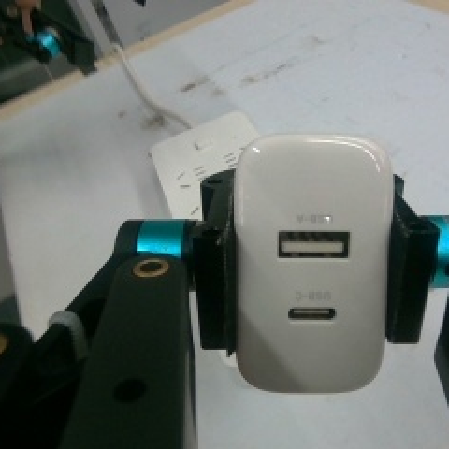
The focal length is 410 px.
(1) If the white USB charger and the strip swapped places, on which side of the white USB charger would the strip then be in the image, left or right?
Solution: right
(2) To slide the strip away from the white USB charger, which way do I push it, right or left, from the camera's view?
Solution: left
(3) Would the white USB charger lead if the strip and the white USB charger got reeled in toward the camera together?
Solution: yes
(4) Which statement about distance from the camera is true: the strip is nearer or the white USB charger is nearer?
Solution: the white USB charger is nearer
(5) Reading the picture as a north-up map, is the strip further south than the white USB charger?
Solution: no
(6) Viewing this photo on a small screen that starts at the top and scrolls down, which of the white USB charger or the strip comes into view first?
Solution: the strip
